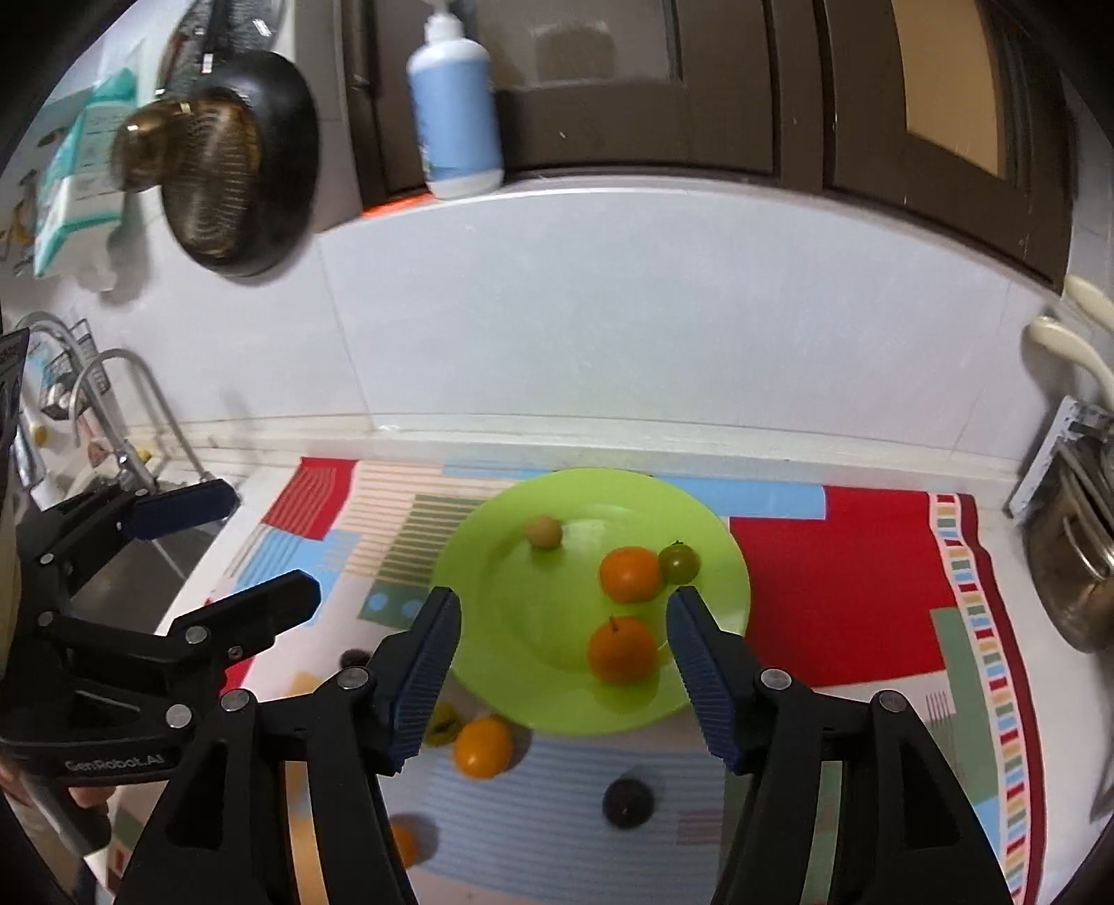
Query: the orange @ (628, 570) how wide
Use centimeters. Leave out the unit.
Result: 3.9
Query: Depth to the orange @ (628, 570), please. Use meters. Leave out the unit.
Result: 0.265
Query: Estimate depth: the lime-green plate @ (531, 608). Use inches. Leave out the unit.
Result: 11.2
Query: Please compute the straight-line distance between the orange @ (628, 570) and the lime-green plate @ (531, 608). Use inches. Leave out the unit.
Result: 2.9
